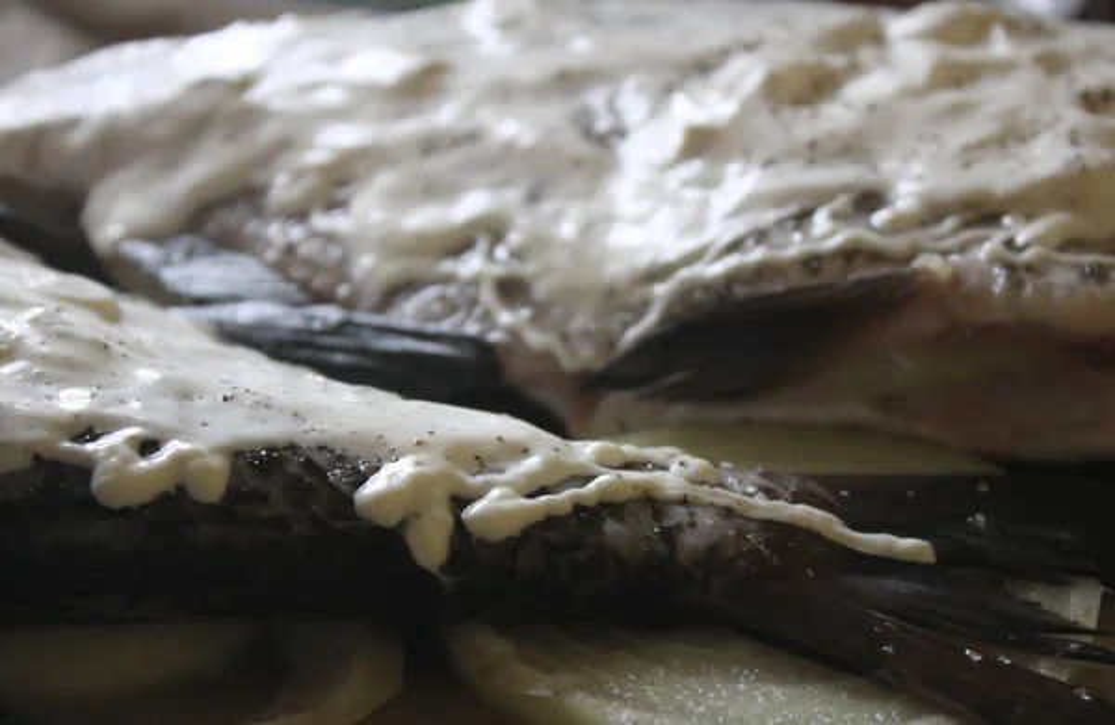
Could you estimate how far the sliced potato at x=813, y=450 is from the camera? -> 0.272 m.
